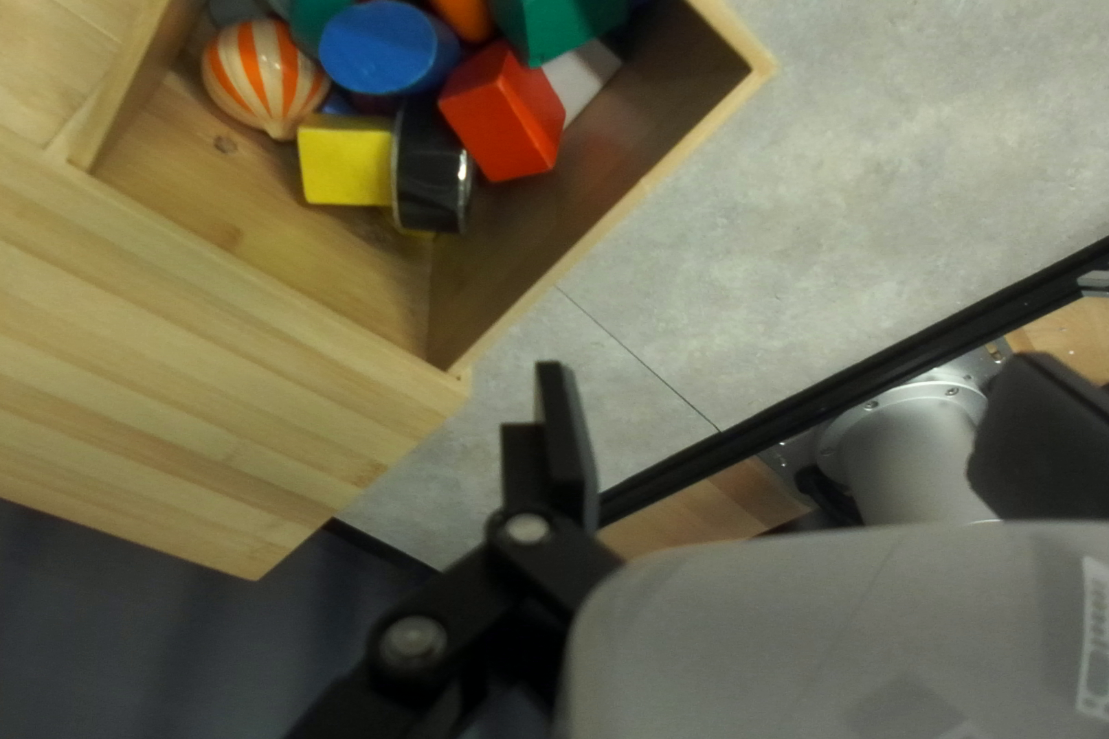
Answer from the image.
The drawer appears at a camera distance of twenty-nine centimetres.
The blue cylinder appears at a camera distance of twenty-seven centimetres.
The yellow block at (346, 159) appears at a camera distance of thirty-one centimetres.
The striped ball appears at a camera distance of thirty centimetres.
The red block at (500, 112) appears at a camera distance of twenty-seven centimetres.
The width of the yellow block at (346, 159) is four centimetres.
